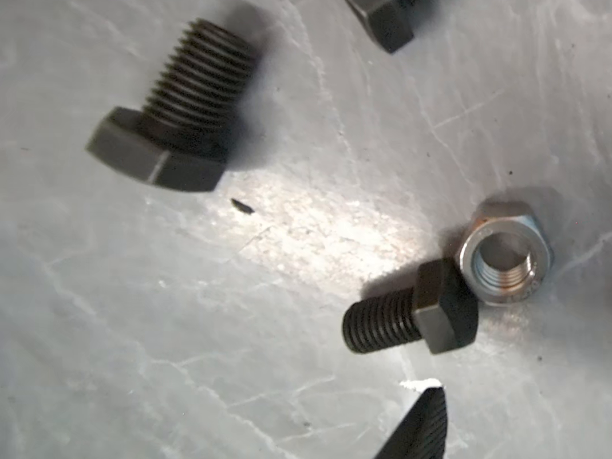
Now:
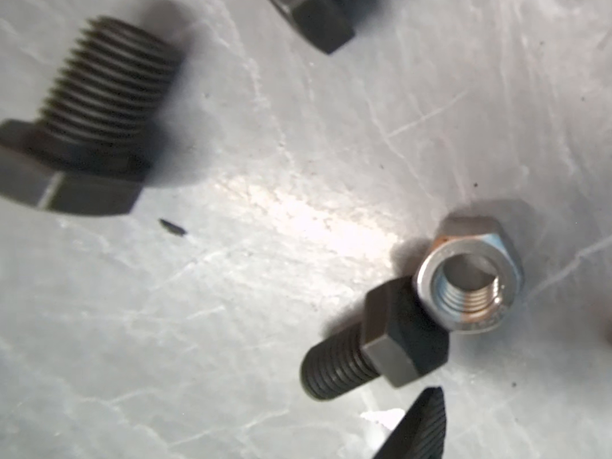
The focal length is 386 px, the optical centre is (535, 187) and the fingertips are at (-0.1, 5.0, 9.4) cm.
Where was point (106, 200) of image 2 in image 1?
[197, 178]
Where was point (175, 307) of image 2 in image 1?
[240, 278]
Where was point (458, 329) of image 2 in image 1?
[494, 302]
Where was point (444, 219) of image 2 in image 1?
[481, 204]
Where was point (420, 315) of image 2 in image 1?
[462, 289]
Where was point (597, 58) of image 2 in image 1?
out of view
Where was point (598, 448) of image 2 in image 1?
out of view
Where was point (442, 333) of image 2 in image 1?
[475, 308]
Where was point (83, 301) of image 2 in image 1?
[161, 271]
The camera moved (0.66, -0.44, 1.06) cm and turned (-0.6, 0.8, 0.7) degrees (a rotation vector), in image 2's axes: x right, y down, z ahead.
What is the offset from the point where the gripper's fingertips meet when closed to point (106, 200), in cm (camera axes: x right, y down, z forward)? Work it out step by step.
In image 1: (197, 178)
Lens distortion: small
Without the rotation = (197, 178) rotated by (0.6, -0.8, -0.7) degrees = (187, 178)
Parallax in x = 187 - 106 = 81 px
Pixels from centre = 187 - 535 = -348 px
Depth = (focal length · move right - pixels from centre · move ahead) / parallax = (386 · 0.66 - (-348) · 1.06) / 81 = (254.76 - (-368.88)) / 81 = 623.64 / 81 = 7.7 cm
Right of the camera = (x - centre x) · depth / focal length = (106 - 535) · 7.7 / 386 = -8.6 cm
Down from the camera = (y - centre y) · depth / focal length = (200 - 187) · 7.7 / 386 = 0.3 cm
Offset = (right, down, depth) - fingertips = (-8.6, 0.3, 7.7) - (-0.1, 5.0, 9.4) = (-8.5, -4.7, -1.7) cm
Between the fingers? no
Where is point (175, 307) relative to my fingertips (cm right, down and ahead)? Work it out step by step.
In image 1: (240, 278)
Lens distortion: small
Without the rotation = (240, 278) rotated by (0.6, -0.8, -0.7) degrees = (233, 278)
Parallax in x = 233 - 175 = 58 px
Pixels from centre = 233 - 535 = -302 px
Depth = (focal length · move right - pixels from centre · move ahead) / parallax = (386 · 0.66 - (-302) · 1.06) / 58 = (254.76 - (-320.12)) / 58 = 574.88 / 58 = 9.9 cm
Right of the camera ≈ -9.3 cm
Down from the camera ≈ 2.9 cm
Offset = (right, down, depth) - fingertips = (-9.3, 2.9, 9.9) - (-0.1, 5.0, 9.4) = (-9.2, -2.1, 0.5) cm
Between the fingers? no
